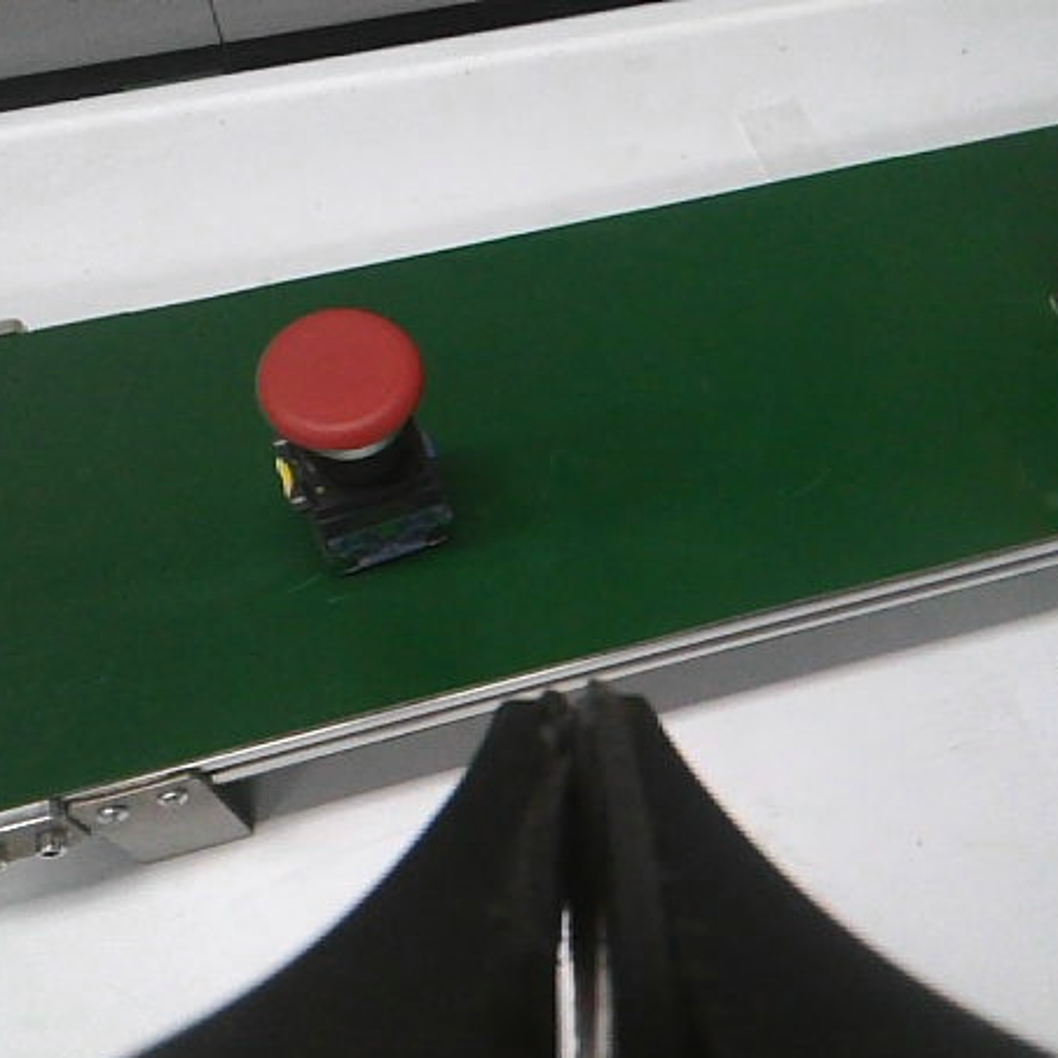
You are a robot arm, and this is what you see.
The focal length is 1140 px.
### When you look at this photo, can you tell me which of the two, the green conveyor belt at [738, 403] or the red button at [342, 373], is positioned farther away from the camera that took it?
The green conveyor belt.

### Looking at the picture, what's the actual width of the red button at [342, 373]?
3.6 centimetres.

